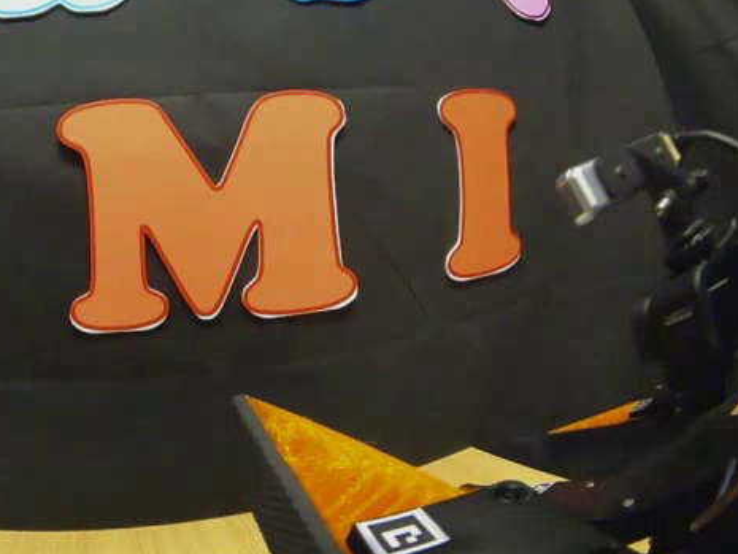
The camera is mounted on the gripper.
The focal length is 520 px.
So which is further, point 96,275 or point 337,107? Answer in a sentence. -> Of point 96,275 and point 337,107, the one farther from the camera is point 337,107.
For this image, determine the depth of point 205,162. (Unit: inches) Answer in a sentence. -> From where the picture was taken, point 205,162 is about 22.9 inches away.
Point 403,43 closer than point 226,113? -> No
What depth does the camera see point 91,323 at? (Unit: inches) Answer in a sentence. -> Along the camera's viewing axis, point 91,323 is 21.5 inches out.
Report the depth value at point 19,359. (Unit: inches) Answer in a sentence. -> Point 19,359 has a depth from the camera of 20.3 inches.
